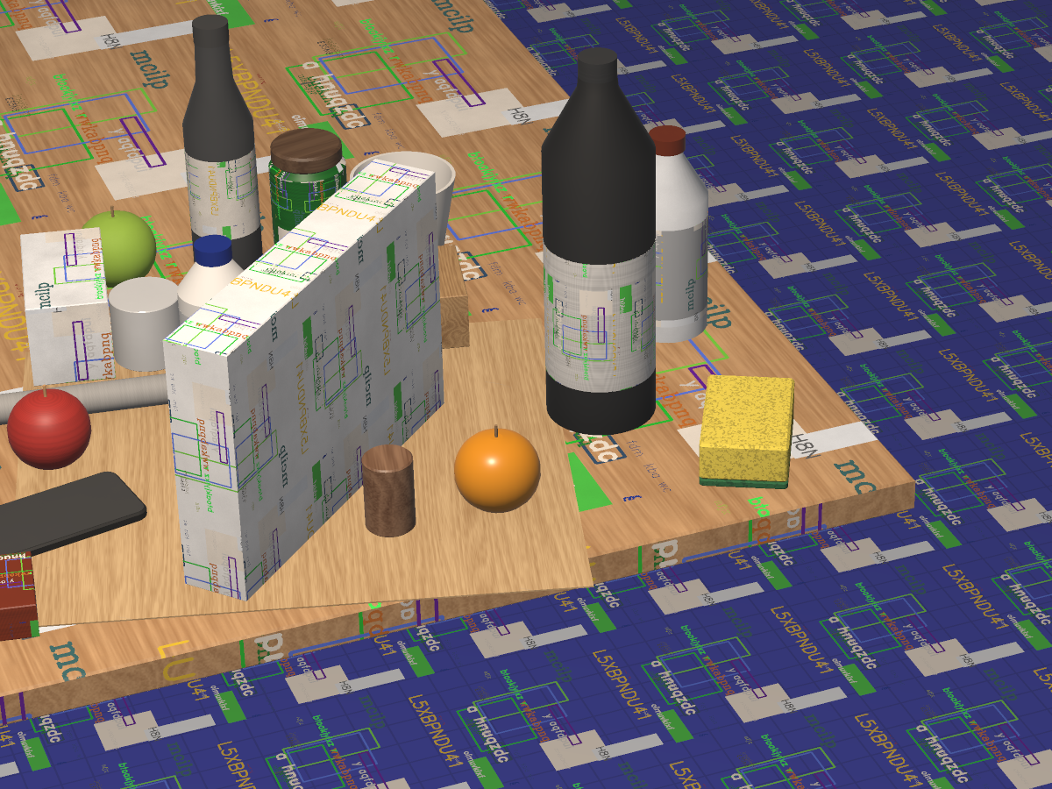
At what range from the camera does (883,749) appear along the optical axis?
3.697 meters

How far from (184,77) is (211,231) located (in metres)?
0.407

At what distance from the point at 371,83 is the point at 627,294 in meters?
0.688

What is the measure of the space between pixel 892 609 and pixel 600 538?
1.511 meters

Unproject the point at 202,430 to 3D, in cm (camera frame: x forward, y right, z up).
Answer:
(234.6, -23.1, -2.5)

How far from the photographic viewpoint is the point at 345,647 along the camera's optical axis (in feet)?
12.751

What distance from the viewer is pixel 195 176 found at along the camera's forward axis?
9.117ft

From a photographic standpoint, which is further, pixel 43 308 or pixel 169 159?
pixel 169 159

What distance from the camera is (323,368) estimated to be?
7.998 feet

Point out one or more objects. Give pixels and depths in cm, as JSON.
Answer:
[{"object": "cylinder", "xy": [388, 490], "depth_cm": 245.6}, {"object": "box", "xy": [304, 376], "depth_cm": 241.3}]

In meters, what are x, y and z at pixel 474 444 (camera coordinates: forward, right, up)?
(2.481, -0.039, -0.038)

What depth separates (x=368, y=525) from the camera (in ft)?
8.146

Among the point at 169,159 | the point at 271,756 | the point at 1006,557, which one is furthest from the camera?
the point at 1006,557

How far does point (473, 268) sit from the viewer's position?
2833 mm

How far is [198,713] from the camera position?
378.2 centimetres

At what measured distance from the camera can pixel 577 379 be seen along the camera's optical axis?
2574 mm

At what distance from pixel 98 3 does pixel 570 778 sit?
1018 mm

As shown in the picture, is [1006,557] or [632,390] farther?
[1006,557]
